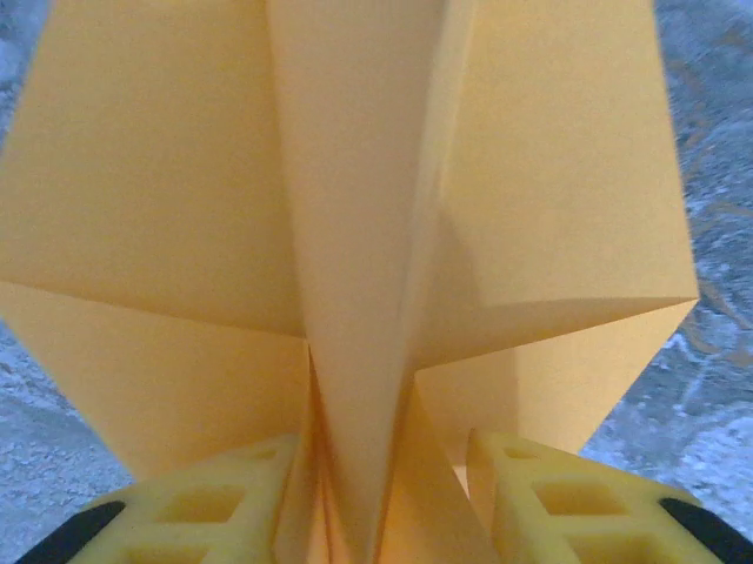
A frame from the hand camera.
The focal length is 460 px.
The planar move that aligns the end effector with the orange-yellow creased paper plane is 0.3 cm to the left and 4.4 cm up.
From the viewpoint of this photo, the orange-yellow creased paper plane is 8.5 cm away.
